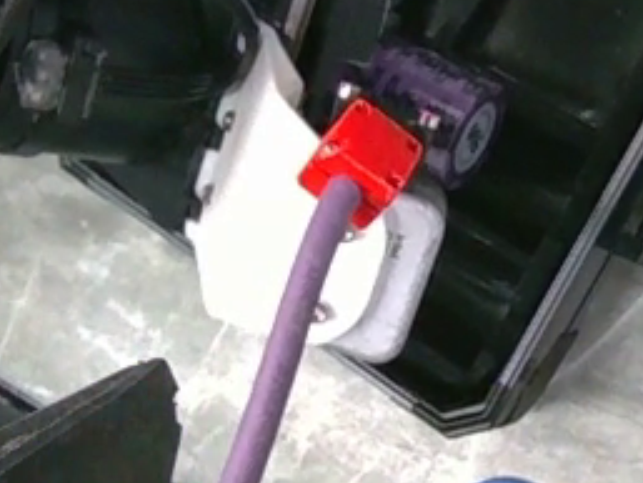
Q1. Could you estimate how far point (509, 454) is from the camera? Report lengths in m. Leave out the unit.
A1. 0.407

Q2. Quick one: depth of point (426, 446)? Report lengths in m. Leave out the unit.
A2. 0.424

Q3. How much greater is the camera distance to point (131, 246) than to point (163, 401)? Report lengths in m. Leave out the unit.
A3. 0.344

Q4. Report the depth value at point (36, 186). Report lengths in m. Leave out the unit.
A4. 0.526

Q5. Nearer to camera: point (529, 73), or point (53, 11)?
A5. point (53, 11)

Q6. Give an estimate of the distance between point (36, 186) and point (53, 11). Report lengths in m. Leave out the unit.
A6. 0.262

